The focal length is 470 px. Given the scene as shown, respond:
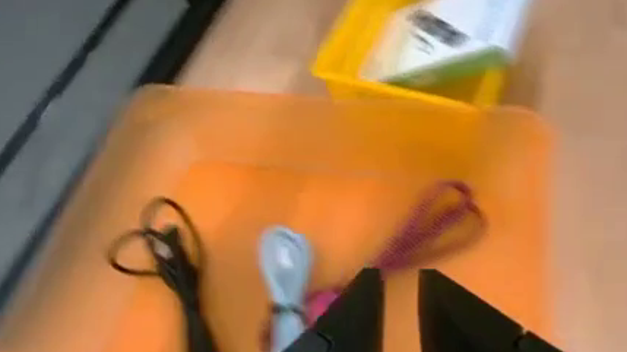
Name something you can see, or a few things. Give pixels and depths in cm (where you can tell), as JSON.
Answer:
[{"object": "black cable", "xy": [173, 270]}, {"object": "reddish cable", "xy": [436, 219]}, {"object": "pale cable", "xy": [285, 270]}, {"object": "white card", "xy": [450, 29], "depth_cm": 30.5}]

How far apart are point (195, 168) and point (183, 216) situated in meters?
0.040

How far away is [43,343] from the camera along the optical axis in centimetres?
24.6

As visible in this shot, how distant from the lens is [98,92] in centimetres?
180.7

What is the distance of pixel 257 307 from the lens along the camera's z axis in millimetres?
280

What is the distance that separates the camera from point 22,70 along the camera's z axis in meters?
1.959

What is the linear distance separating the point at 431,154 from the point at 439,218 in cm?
4.1

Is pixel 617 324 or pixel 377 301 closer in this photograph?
pixel 377 301

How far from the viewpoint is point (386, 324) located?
0.850 feet

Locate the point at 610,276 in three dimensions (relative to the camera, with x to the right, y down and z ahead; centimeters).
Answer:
(16.6, 5.6, 25.0)

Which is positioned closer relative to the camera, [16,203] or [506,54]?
[506,54]

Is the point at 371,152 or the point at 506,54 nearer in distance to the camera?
the point at 506,54

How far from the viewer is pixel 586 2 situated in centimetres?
37.4

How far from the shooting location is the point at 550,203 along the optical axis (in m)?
0.282

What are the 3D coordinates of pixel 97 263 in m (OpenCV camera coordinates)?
(-0.130, 0.053, 0.290)

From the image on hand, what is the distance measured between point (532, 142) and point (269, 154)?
0.554 feet

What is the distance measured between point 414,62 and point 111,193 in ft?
0.688

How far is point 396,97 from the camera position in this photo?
27.9 centimetres
